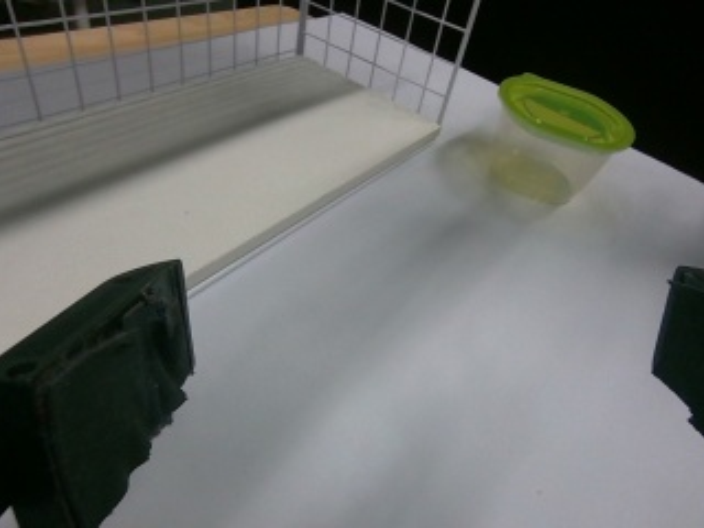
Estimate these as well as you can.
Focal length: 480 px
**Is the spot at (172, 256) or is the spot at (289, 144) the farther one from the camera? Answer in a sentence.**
The more distant is the spot at (289, 144).

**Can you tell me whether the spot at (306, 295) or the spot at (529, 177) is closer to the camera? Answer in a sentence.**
Pretty sure it's the spot at (306, 295).

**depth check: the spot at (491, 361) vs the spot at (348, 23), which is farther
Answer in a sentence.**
The spot at (348, 23) is further.

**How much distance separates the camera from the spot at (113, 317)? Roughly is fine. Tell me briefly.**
Roughly 7 cm from the viewpoint.

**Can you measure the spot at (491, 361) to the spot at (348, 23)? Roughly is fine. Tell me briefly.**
48 cm

